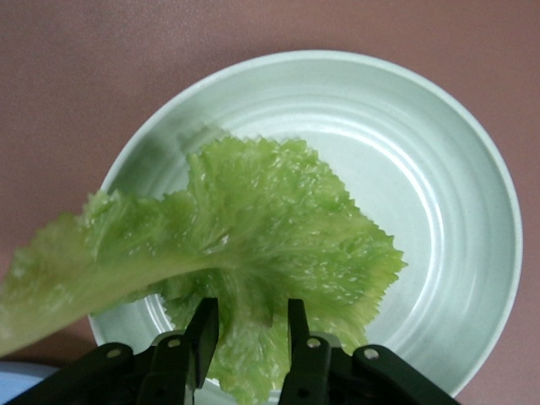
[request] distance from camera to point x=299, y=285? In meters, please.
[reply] 0.140 m
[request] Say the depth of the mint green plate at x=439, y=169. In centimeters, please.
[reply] 15.5 cm
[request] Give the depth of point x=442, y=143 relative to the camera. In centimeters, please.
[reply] 14.8 cm
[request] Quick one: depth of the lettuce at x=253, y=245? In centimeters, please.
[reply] 13.5 cm
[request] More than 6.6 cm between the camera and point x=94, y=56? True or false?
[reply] true
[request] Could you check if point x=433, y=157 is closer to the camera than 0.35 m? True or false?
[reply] true
